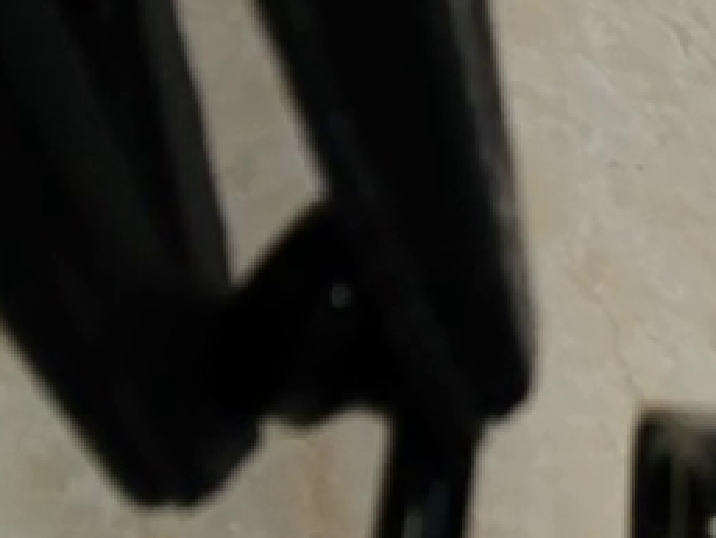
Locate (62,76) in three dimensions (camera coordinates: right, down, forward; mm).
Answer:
(-17, -11, 80)

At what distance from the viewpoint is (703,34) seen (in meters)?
0.646

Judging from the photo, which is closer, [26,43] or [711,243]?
[26,43]

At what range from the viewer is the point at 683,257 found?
535mm

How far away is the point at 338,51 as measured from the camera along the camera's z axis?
0.070 meters

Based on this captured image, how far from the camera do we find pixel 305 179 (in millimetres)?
467

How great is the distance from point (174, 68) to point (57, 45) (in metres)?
0.025

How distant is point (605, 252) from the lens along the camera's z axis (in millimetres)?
515

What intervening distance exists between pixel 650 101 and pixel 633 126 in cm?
2.3

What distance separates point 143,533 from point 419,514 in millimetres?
283

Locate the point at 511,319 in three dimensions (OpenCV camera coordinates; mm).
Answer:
(9, 3, 82)

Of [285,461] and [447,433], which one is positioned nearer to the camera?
[447,433]

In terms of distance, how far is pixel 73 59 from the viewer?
0.269 feet

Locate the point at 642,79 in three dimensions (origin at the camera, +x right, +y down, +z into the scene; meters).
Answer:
(0.122, -0.081, 0.599)

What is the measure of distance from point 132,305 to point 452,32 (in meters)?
0.025

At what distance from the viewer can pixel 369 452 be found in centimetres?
40.9

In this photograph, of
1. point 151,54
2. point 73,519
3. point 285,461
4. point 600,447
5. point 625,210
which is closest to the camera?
point 151,54

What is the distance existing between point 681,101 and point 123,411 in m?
0.546

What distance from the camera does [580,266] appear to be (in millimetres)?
504

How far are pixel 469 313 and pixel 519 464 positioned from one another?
36.1 centimetres

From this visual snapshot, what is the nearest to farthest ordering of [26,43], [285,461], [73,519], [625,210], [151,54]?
1. [26,43]
2. [151,54]
3. [73,519]
4. [285,461]
5. [625,210]

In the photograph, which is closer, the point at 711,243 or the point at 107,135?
the point at 107,135

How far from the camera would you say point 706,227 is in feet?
1.814
